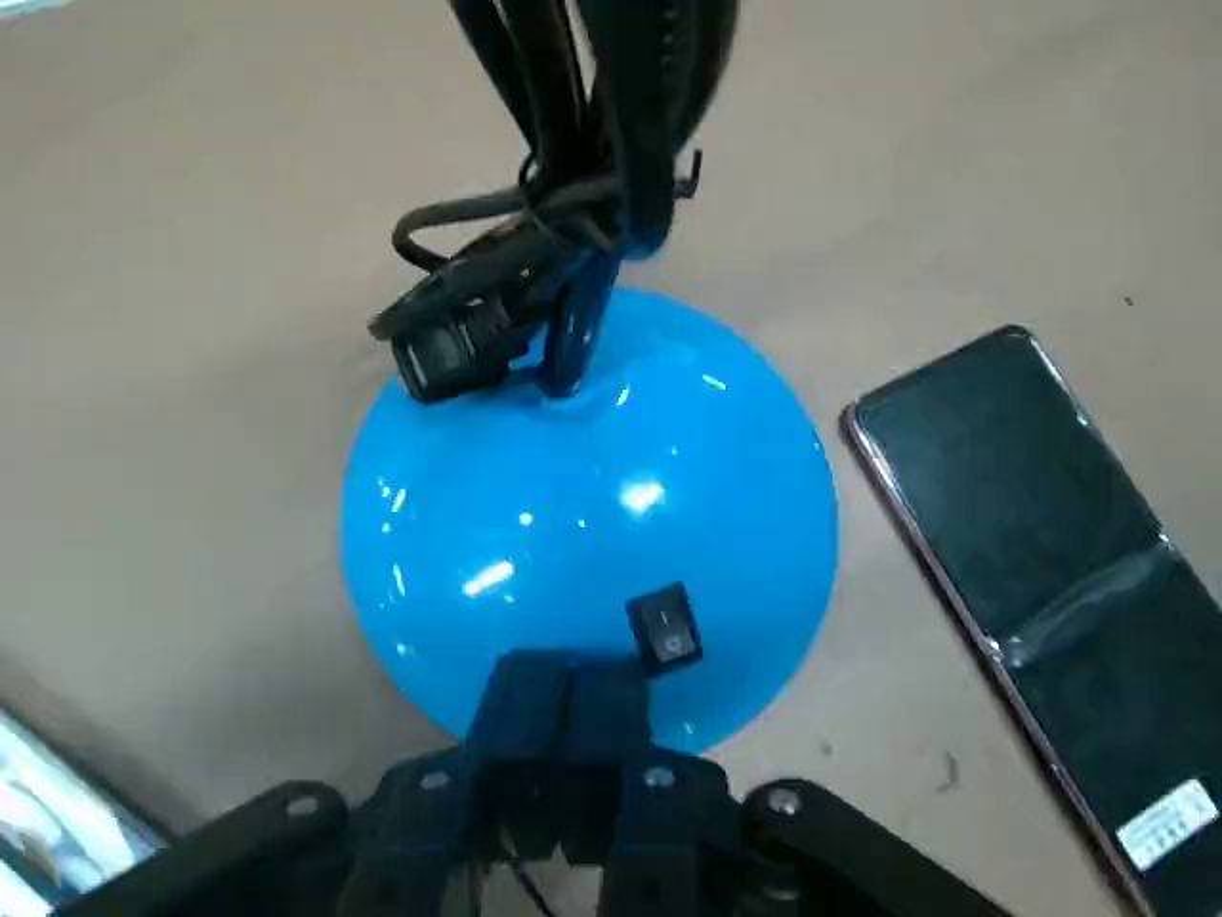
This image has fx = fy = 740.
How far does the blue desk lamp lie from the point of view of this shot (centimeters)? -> Seen from the camera, the blue desk lamp lies at a depth of 20.6 centimeters.
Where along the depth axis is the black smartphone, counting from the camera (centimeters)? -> Along the camera's viewing axis, the black smartphone is 21.6 centimeters out.
